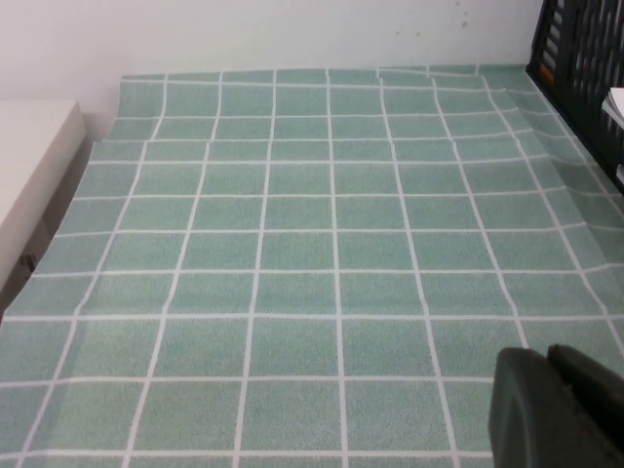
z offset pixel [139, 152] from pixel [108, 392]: 18 cm
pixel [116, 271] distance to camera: 37 cm
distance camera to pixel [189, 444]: 28 cm
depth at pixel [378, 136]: 49 cm
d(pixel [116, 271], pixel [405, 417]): 20 cm
